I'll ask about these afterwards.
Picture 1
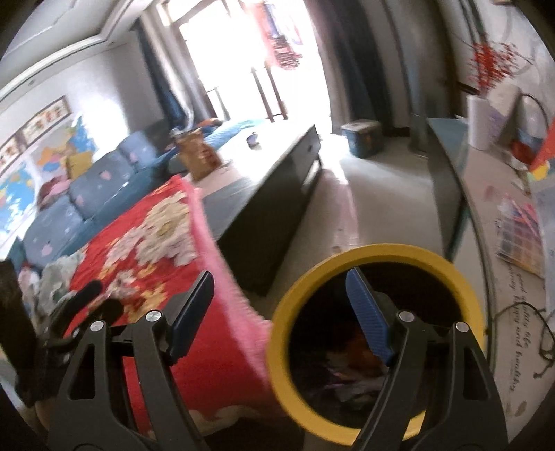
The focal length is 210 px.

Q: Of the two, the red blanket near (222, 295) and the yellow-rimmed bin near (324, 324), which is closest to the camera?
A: red blanket
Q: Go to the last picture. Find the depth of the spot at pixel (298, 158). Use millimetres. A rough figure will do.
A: 1133
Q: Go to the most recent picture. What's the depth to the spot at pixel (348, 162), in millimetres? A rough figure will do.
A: 1586
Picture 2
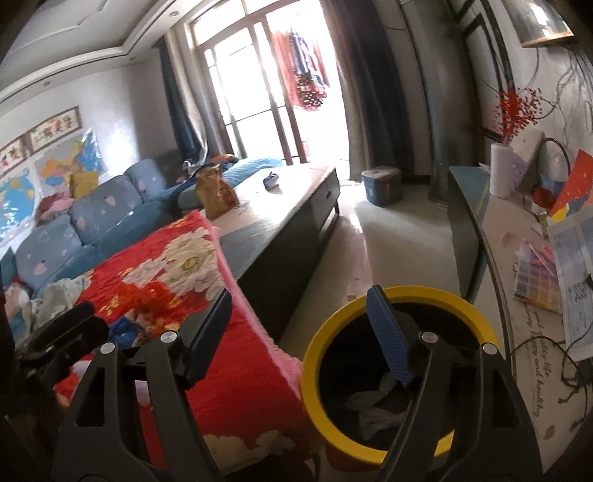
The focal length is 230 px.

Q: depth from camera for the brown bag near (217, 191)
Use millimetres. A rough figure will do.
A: 1101
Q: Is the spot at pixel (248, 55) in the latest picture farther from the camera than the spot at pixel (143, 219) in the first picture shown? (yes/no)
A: yes
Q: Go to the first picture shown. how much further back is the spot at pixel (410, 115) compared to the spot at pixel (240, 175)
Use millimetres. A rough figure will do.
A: 353
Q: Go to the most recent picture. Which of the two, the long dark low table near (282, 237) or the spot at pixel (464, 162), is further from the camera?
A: spot at pixel (464, 162)
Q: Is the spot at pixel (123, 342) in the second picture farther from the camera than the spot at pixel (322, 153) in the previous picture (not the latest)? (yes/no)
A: no
